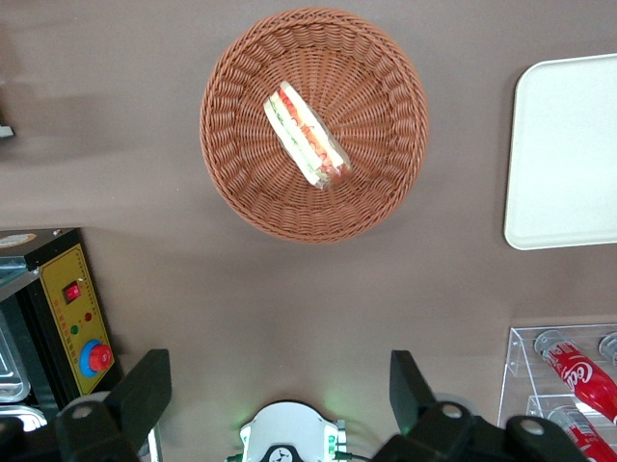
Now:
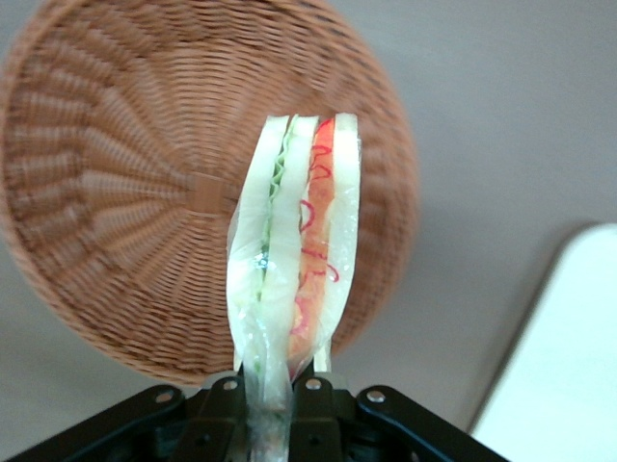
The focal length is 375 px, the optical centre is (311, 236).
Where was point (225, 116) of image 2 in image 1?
[307, 89]
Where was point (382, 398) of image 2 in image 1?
on the gripper
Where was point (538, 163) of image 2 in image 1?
[482, 46]
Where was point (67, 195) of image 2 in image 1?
[238, 165]
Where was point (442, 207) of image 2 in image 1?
[438, 92]
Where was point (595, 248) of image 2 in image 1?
[533, 81]
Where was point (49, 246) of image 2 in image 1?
[241, 193]
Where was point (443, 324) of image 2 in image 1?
[464, 160]
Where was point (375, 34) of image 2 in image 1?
[369, 14]
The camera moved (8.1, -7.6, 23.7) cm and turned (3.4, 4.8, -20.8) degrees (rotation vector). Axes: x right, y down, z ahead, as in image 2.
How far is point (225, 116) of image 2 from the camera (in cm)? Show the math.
Match in image 1: (307, 89)
Lens distortion: small
Corrected for the turn = (307, 89) rotated by (-3.4, -4.8, 20.8) degrees = (324, 116)
Shift in x = 324 - 225 = 99 px
Pixels from centre = 324 - 311 = 13 px
Depth = (focal length × move right - pixels from centre × move ahead) / shift = (375 × 8.1 - 13 × 23.7) / 99 = (3037.5 - 308.1) / 99 = 2729.4 / 99 = 27.6 cm
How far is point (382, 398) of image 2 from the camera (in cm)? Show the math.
Match in image 1: it moves with the camera, so can't triangulate
Estimated depth ≈ 10.7 cm
